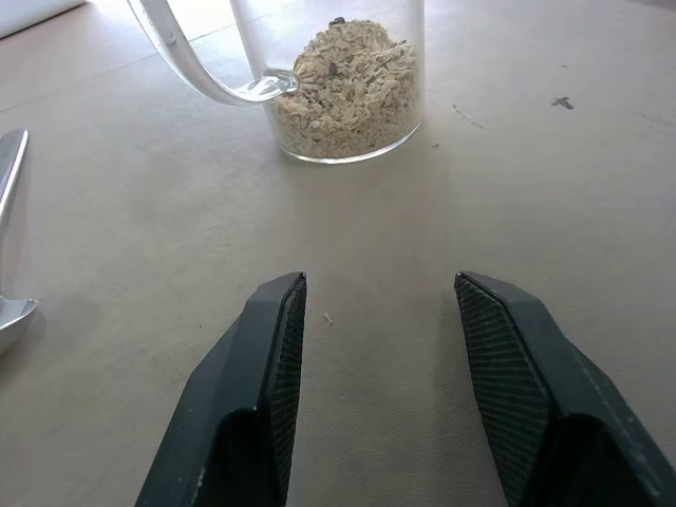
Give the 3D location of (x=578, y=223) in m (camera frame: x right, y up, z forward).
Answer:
(0.069, 0.009, 0.124)

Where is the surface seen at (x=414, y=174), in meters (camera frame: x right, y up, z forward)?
(0.026, 0.030, 0.155)

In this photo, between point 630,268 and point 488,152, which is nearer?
point 630,268

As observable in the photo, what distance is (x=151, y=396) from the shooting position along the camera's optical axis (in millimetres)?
109

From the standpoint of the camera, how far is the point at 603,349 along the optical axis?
97mm

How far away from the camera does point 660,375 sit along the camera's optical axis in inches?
3.61

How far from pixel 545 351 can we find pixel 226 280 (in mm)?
96

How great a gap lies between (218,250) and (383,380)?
0.245 feet

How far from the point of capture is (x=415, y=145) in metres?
0.17

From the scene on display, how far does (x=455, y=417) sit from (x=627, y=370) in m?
0.04

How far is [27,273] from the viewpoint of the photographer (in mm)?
150

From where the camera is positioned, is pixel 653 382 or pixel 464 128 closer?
pixel 653 382

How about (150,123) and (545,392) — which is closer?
(545,392)

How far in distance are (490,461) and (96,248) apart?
147 millimetres

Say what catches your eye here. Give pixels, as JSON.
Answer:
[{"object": "spoon", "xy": [11, 315]}, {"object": "glass mug", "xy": [338, 85]}]

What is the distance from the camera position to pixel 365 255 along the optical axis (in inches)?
5.13

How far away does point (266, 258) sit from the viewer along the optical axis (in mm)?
137

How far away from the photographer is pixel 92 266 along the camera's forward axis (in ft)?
0.48
